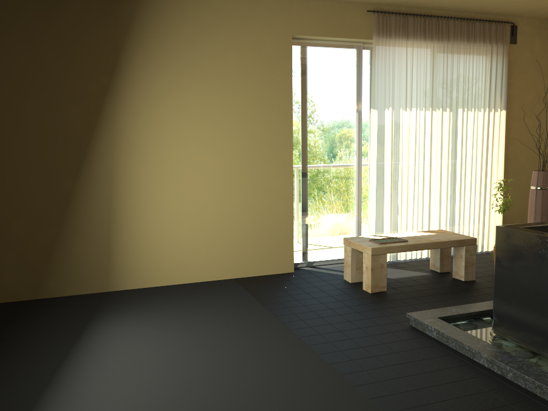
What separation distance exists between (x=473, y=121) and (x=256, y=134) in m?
2.51

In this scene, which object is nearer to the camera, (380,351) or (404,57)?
(380,351)

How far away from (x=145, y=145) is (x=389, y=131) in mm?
2476

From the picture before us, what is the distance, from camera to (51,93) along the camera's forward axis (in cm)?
445

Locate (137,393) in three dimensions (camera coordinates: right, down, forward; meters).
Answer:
(-0.72, 1.00, 2.87)

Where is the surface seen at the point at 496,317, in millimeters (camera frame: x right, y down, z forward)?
(1472, 741, 3559)

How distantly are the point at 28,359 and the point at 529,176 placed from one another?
5.56 m

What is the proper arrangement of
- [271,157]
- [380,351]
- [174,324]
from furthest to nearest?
[271,157] → [174,324] → [380,351]

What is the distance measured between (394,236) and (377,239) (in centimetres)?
26

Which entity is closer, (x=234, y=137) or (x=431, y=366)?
(x=431, y=366)

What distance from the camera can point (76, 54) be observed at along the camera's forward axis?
4480 millimetres

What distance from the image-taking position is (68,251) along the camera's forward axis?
15.2 feet

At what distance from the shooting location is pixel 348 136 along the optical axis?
5619mm

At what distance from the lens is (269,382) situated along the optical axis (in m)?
2.98

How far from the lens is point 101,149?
4.64 m

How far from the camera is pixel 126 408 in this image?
2712 millimetres

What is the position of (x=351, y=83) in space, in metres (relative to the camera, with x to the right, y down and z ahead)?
(0.81, -1.27, 5.57)

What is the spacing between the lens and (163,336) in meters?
3.70

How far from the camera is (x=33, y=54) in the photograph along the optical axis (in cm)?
437

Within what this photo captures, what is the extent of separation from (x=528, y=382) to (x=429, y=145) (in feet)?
10.9

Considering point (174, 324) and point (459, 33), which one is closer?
point (174, 324)

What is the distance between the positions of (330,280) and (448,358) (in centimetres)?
188

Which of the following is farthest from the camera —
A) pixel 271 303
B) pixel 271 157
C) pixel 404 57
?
pixel 404 57
